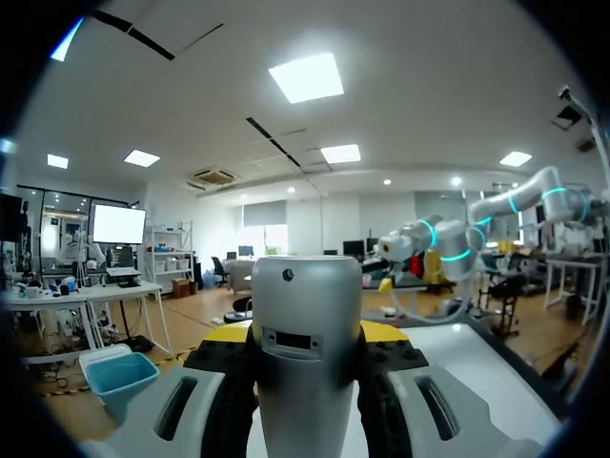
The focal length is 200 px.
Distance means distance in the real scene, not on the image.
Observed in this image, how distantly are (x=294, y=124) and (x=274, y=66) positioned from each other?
1.056 meters

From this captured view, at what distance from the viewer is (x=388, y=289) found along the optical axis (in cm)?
45.5

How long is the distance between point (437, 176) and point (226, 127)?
416.9 centimetres

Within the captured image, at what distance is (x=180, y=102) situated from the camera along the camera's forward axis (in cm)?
150.7

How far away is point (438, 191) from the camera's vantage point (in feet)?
14.758

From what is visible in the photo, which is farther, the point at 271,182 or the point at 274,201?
the point at 274,201

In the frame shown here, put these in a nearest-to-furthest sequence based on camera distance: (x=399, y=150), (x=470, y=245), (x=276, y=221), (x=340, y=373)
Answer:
(x=340, y=373) → (x=470, y=245) → (x=399, y=150) → (x=276, y=221)

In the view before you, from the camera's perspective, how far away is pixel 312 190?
4.945 metres

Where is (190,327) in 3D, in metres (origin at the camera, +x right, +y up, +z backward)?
(-1.622, -1.245, -2.185)

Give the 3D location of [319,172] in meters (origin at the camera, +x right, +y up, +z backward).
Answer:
(0.203, 1.295, -3.972)

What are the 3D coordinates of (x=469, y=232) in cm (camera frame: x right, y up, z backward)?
(52.3, 1.2, -51.0)

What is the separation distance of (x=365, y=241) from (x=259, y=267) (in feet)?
16.389

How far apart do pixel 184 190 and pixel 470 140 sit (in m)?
6.240

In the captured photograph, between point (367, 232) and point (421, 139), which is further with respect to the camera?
point (367, 232)

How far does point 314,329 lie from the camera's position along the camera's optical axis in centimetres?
7.2

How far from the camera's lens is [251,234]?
5.586 metres

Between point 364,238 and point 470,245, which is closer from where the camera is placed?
point 470,245

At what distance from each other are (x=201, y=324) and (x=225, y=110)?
278.5 centimetres

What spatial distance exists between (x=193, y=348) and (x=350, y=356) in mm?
2326

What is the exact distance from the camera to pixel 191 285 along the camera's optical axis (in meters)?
3.920

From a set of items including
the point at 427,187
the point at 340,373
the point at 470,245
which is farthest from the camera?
the point at 427,187

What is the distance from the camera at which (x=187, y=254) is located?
4.370 meters

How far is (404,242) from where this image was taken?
1.720ft
